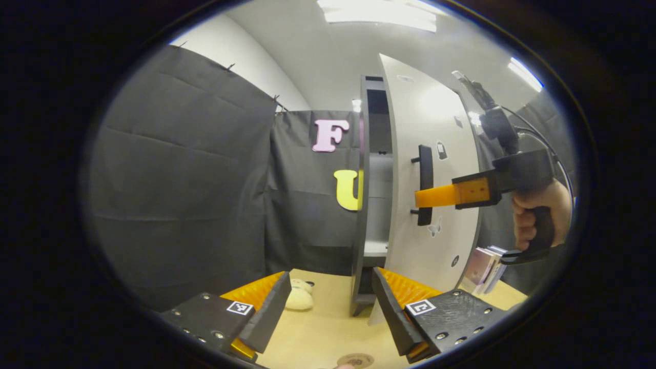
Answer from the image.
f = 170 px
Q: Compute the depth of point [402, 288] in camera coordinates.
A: Roughly 0.090 metres
